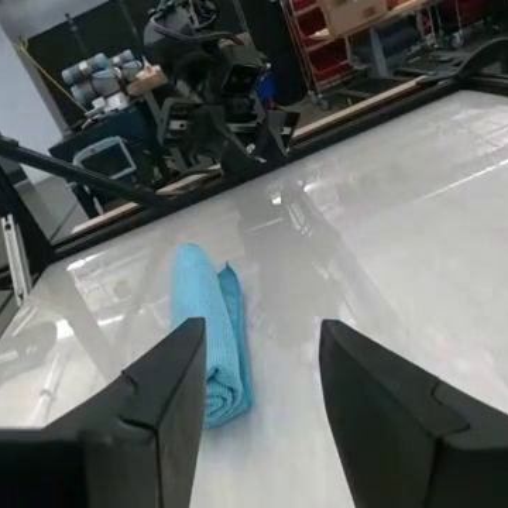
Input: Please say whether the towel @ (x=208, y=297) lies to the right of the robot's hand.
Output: no
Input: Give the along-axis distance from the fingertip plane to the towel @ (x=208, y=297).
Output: 23.3 centimetres
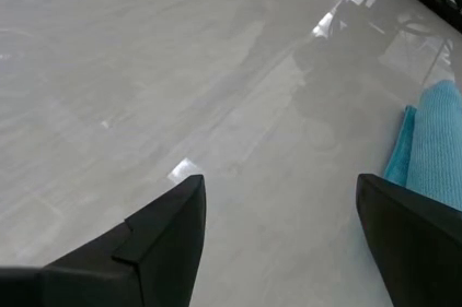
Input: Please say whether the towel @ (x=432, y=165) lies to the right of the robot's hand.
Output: yes
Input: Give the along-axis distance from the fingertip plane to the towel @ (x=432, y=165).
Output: 12.3 centimetres
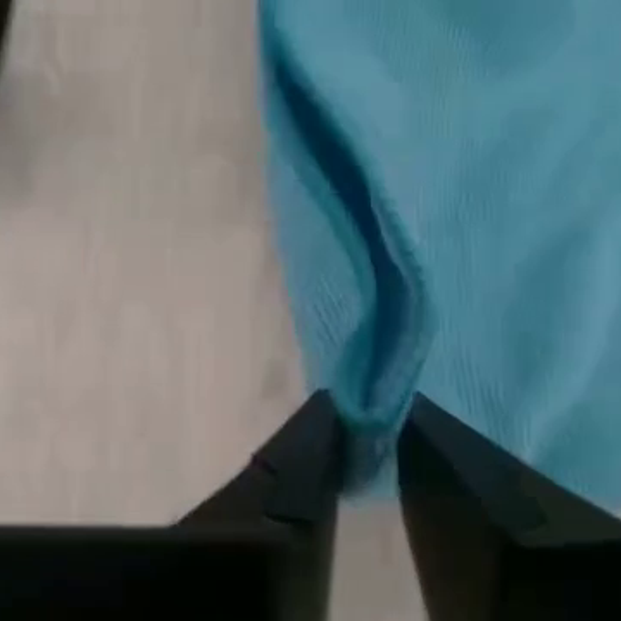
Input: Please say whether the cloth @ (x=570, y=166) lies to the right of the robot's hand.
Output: yes
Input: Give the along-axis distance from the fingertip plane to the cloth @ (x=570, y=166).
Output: 9.3 centimetres
